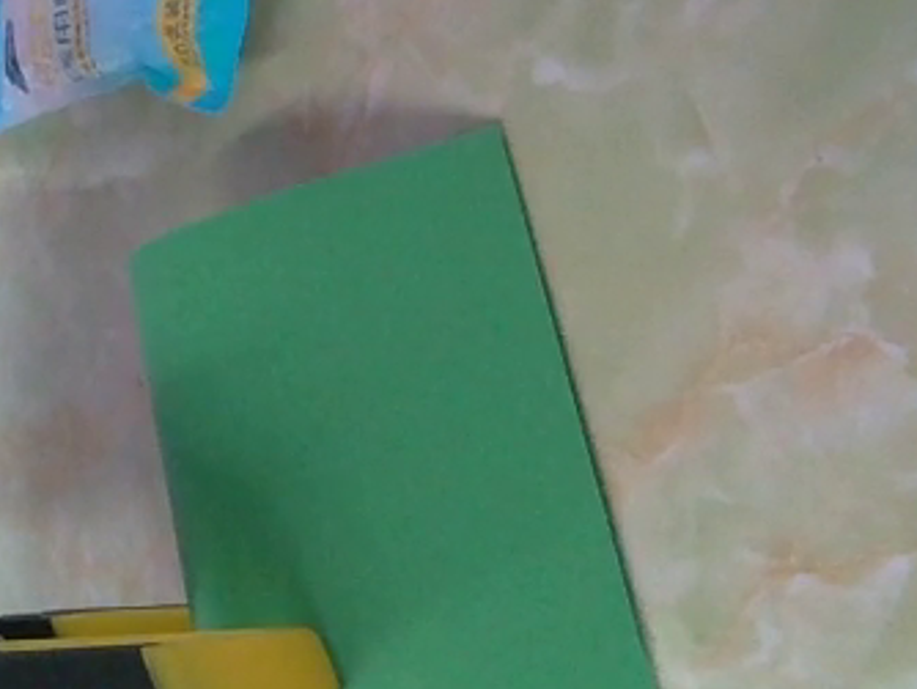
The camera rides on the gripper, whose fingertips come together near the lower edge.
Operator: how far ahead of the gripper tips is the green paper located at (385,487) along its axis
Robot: Still 4.7 inches.
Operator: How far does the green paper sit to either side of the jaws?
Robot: Roughly 0.1 inches to the left.
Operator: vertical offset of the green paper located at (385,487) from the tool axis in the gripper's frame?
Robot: Shift 2.8 inches down.
